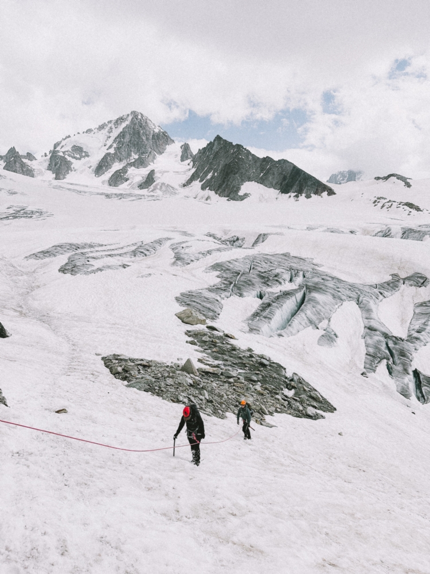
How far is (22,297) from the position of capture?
2661cm

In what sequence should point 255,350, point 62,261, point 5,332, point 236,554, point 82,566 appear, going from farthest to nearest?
point 62,261 > point 255,350 > point 5,332 > point 236,554 > point 82,566

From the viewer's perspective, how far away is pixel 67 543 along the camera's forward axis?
184 inches

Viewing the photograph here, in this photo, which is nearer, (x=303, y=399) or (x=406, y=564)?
(x=406, y=564)

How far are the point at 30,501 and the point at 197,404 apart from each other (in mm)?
8497

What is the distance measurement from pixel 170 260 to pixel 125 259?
678 centimetres

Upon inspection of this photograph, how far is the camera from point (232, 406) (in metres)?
14.0

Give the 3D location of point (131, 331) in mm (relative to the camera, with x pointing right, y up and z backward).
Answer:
(-6318, -3342, -21000)

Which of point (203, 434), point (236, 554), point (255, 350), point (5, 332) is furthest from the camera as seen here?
point (255, 350)

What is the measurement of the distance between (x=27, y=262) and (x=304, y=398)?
39.2m

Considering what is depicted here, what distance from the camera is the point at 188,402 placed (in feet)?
43.1

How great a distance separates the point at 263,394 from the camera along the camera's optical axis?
1596 cm

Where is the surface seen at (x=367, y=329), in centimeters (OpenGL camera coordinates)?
(1573, -434, -2873)

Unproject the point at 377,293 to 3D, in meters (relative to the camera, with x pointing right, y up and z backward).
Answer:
(20.36, -0.75, -34.97)

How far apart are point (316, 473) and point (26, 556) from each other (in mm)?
9256

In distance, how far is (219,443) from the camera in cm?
1041

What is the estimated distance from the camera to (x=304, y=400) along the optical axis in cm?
1670

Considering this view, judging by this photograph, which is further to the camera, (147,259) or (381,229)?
(381,229)

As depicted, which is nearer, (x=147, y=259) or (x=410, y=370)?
(x=410, y=370)

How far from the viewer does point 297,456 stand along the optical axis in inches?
438

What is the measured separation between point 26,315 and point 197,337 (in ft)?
45.4

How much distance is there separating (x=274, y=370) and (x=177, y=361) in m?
6.81

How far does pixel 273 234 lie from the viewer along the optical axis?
5394 centimetres
